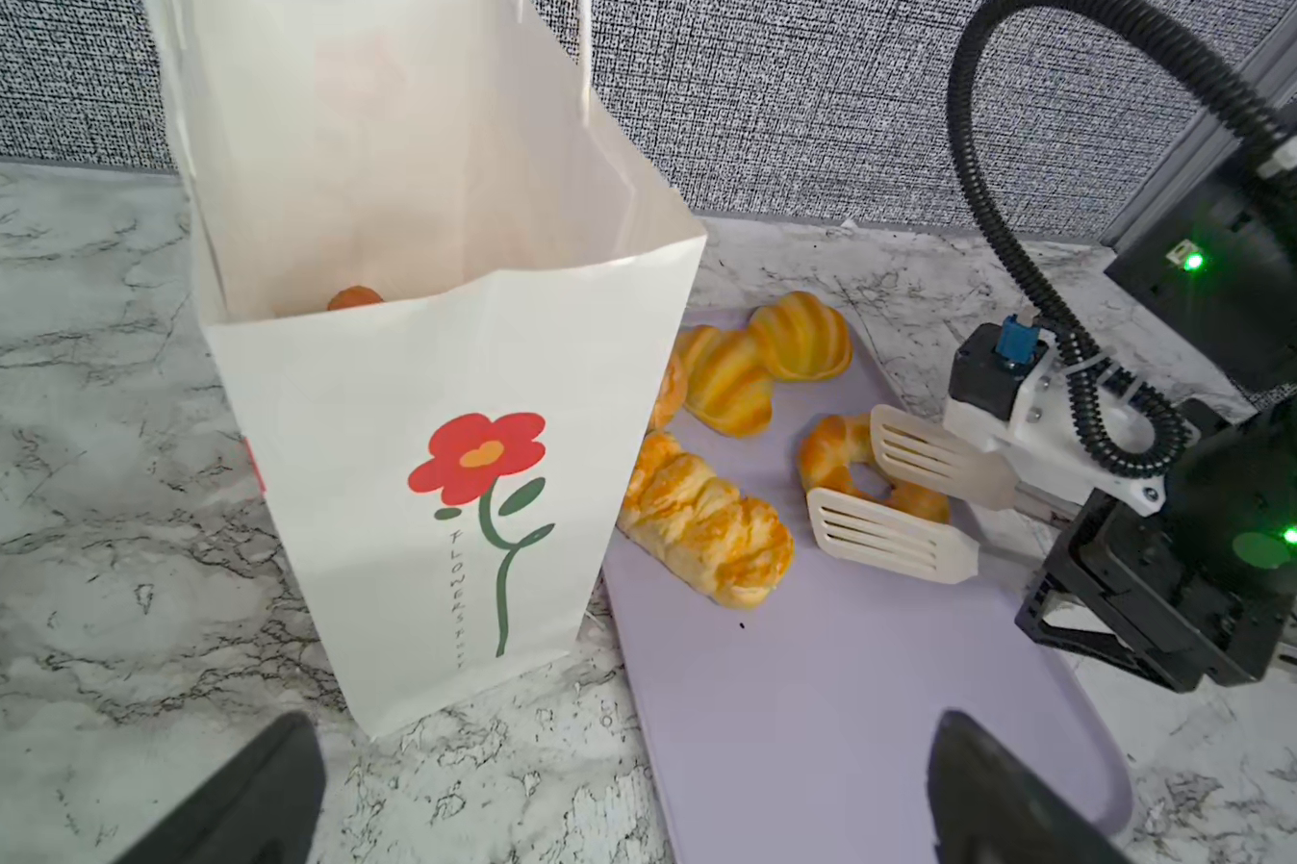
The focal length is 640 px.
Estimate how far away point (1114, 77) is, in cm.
63.5
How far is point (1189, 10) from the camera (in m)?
0.598
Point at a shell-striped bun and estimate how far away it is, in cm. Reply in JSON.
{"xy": [801, 337], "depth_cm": 48.5}
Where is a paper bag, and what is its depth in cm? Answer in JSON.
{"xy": [425, 408], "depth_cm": 15.4}
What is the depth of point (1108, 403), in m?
0.261
